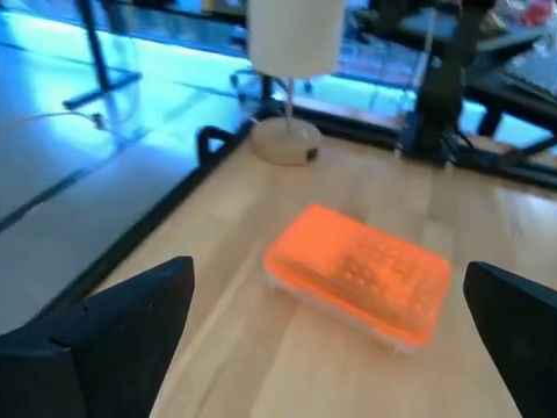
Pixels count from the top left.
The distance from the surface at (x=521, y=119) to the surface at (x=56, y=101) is 2942 mm.
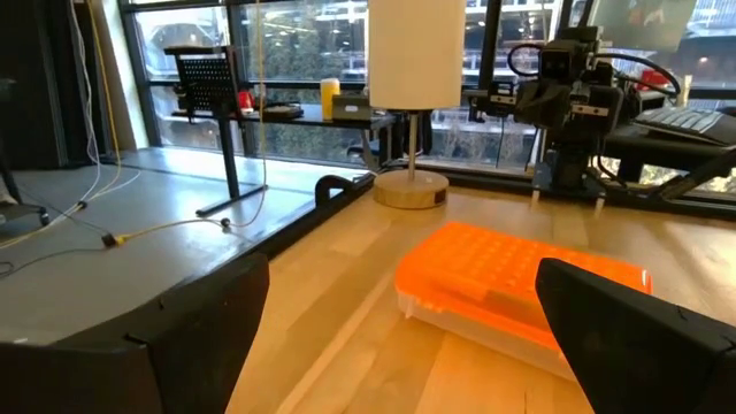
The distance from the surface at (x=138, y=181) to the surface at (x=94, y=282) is 1898 mm.
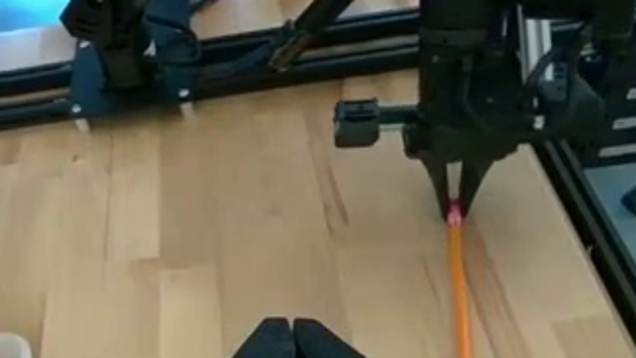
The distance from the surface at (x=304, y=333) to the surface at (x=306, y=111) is 544 mm.
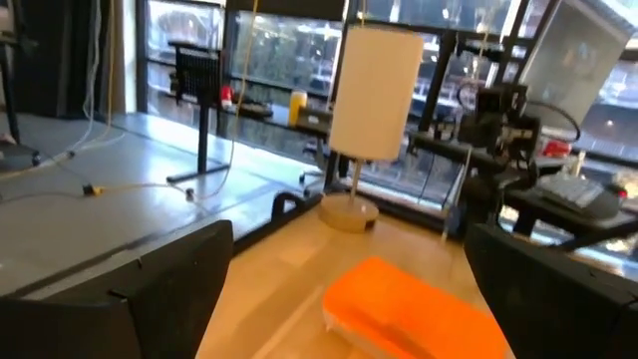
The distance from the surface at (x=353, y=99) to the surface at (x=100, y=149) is 3552 mm.
